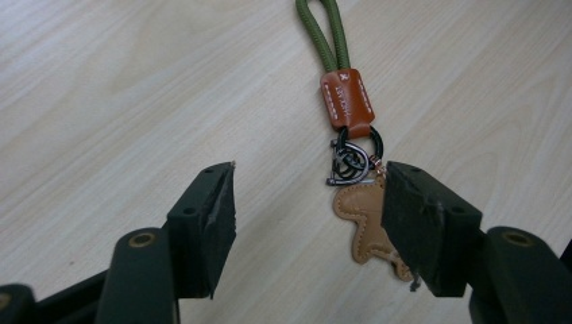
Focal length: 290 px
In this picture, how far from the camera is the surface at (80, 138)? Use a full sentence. From where the picture was taken, the surface at (80, 138) is about 15.0 cm away.
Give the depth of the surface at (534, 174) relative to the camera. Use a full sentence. Along the camera's viewing axis, the surface at (534, 174) is 17.4 cm out.
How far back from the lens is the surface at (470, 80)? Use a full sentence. In camera coordinates, the surface at (470, 80) has a depth of 18.4 cm.
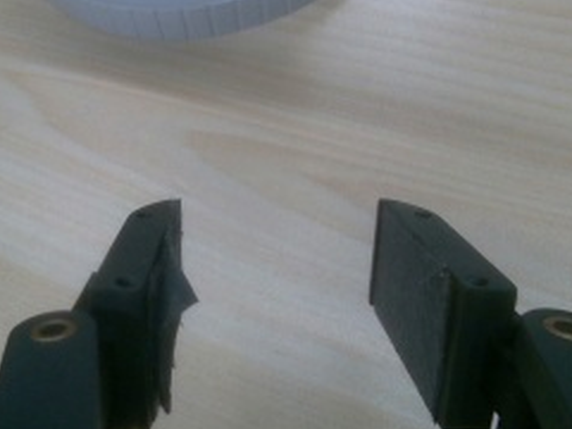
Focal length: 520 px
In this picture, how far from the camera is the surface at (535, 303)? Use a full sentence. From where the picture was taken, the surface at (535, 303) is about 16.0 cm away.
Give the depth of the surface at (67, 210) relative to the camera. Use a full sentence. Along the camera's viewing axis, the surface at (67, 210) is 17.5 cm out.
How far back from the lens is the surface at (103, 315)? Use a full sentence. In camera coordinates, the surface at (103, 315) has a depth of 7.0 cm.
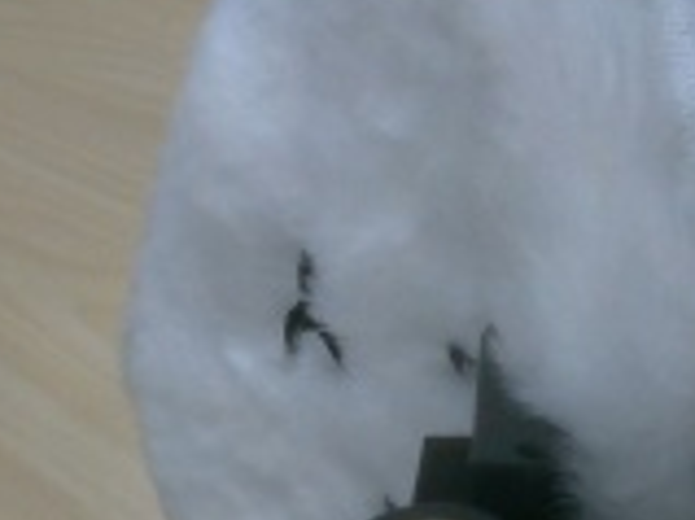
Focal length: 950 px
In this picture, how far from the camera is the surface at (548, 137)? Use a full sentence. From where the picture was taken, the surface at (548, 137) is about 8.0 cm away.
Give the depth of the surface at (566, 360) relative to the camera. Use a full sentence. Along the camera's viewing axis, the surface at (566, 360) is 7.8 cm out.
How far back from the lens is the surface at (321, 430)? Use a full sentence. In camera coordinates, the surface at (321, 430) has a depth of 12.5 cm.
